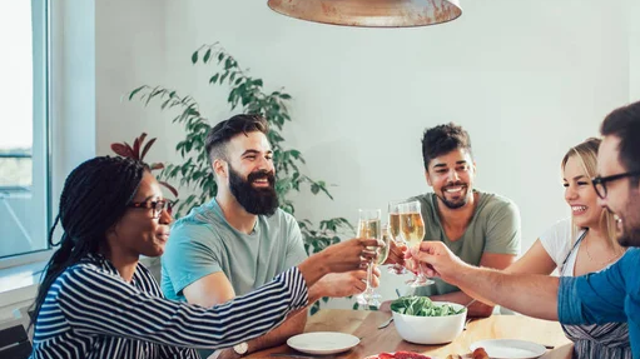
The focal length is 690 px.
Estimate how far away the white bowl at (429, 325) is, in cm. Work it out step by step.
Edge pixels: (395, 327), (467, 311)
Real size ~ 22.1 cm
Size in pixels = sqrt((467 - 395)**2 + (327 - 311)**2) = 74 px
Depth = focal length * real size / size in pixels = 690 * 22.1 / 74 = 206.1 cm
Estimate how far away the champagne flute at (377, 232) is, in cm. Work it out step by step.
Edge pixels: (374, 209), (372, 308)
Real size ~ 26.6 cm
Size in pixels = sqrt((374 - 372)**2 + (308 - 209)**2) = 99 px
Depth = focal length * real size / size in pixels = 690 * 26.6 / 99 = 185.4 cm
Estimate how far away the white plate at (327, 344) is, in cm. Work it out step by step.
Edge pixels: (286, 341), (360, 341)
Real size ~ 22.2 cm
Size in pixels = 360 - 286 = 74 px
Depth = focal length * real size / size in pixels = 690 * 22.2 / 74 = 207.0 cm
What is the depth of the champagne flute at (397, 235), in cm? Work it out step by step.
Edge pixels: (393, 203), (397, 275)
Real size ~ 22.1 cm
Size in pixels = sqrt((397 - 393)**2 + (275 - 203)**2) = 72 px
Depth = focal length * real size / size in pixels = 690 * 22.1 / 72 = 211.8 cm
